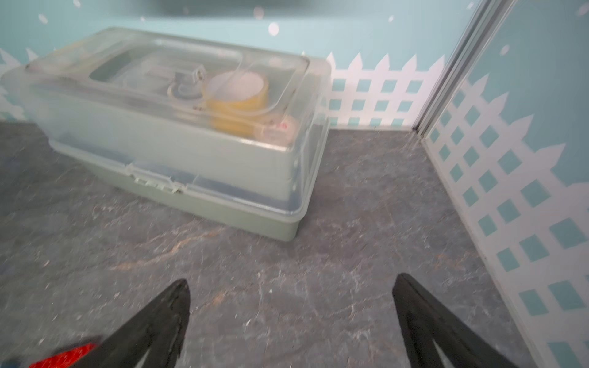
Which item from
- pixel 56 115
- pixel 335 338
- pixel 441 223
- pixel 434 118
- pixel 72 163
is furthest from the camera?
pixel 434 118

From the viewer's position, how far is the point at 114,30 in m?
0.375

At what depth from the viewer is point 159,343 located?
0.078m

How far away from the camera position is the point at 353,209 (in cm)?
40.7

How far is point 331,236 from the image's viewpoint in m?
0.371

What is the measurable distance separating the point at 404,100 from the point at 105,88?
0.602 metres

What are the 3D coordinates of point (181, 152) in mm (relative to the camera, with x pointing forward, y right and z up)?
(270, -142, 31)

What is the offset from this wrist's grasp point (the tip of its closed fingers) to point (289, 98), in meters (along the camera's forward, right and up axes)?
(0.159, -0.001, 0.142)

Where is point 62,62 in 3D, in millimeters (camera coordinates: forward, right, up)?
(299, -332, 158)

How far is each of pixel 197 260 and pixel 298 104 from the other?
0.282 m

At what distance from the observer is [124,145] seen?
30.4 centimetres

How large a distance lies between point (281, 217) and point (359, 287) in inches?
6.83

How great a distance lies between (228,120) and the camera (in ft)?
0.773

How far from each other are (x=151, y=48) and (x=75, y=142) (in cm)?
18.8

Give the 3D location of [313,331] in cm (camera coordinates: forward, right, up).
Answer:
(28.7, 3.3, -19.9)

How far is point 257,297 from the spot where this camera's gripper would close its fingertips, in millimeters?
250

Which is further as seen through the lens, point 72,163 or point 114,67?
point 72,163

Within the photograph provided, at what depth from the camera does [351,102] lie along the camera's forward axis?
0.542 meters

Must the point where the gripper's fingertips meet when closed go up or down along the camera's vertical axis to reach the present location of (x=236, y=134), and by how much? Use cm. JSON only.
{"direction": "up", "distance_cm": 9.6}

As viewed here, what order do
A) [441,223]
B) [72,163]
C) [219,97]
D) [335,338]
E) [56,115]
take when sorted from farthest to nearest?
[72,163], [441,223], [56,115], [335,338], [219,97]

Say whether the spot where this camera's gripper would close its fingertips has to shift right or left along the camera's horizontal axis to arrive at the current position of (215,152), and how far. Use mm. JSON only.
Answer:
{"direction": "left", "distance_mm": 91}

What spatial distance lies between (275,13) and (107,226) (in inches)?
19.45

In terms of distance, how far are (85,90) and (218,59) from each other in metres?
0.176

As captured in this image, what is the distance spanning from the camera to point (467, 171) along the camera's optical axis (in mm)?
449

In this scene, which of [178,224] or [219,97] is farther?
[178,224]

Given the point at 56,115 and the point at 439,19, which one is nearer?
the point at 56,115

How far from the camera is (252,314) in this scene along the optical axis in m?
0.297
